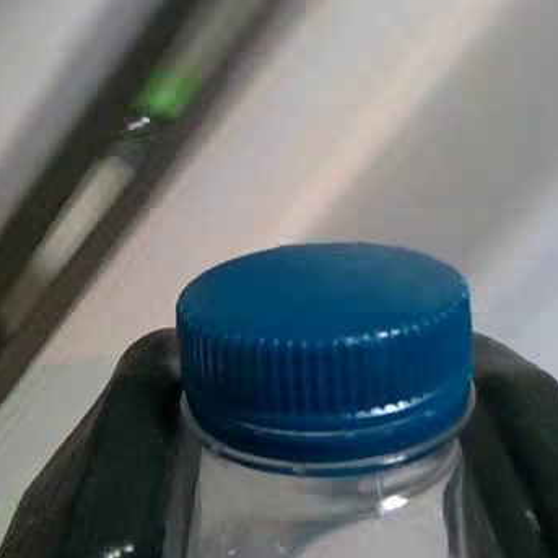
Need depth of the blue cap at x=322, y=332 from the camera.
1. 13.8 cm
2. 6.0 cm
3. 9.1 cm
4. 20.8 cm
2

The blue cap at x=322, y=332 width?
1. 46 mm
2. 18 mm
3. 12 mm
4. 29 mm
4

